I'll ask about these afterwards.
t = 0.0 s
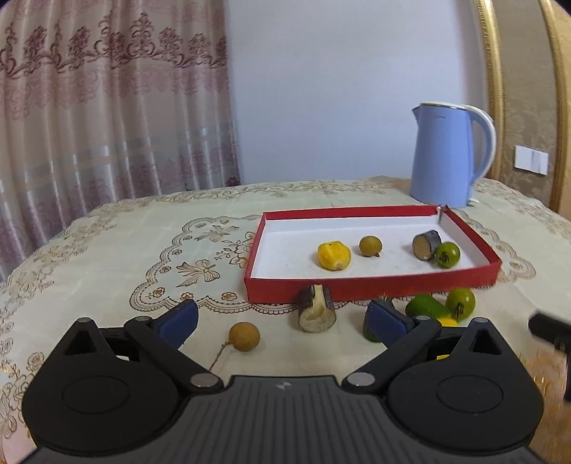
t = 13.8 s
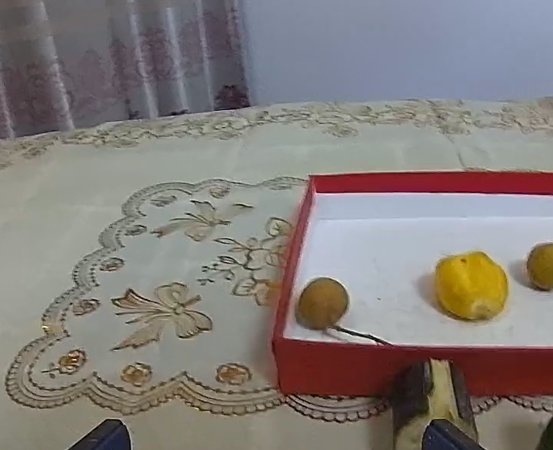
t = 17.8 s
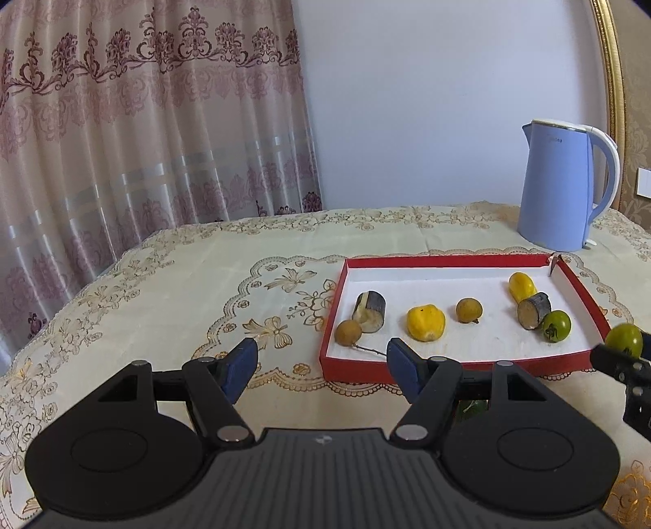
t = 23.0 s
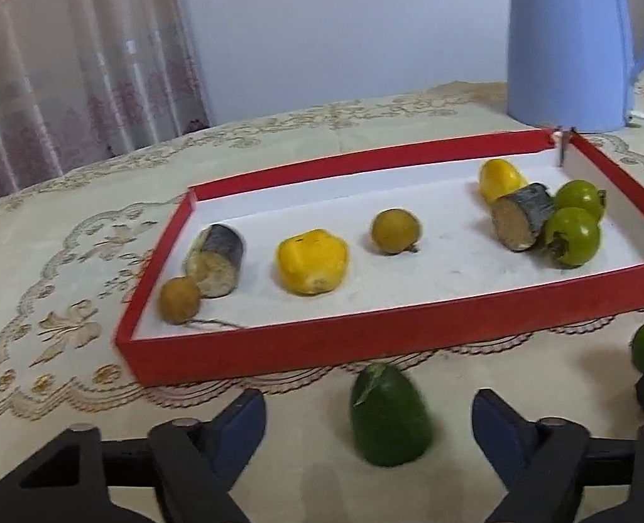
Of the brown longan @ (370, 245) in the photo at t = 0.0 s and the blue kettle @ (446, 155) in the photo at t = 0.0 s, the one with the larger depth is the blue kettle.
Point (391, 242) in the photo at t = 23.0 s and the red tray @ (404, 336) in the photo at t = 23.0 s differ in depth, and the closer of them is the red tray @ (404, 336) in the photo at t = 23.0 s.
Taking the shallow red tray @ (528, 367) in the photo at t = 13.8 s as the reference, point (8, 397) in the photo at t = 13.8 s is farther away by 4.4cm.
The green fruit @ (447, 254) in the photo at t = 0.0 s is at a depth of 29.6cm.
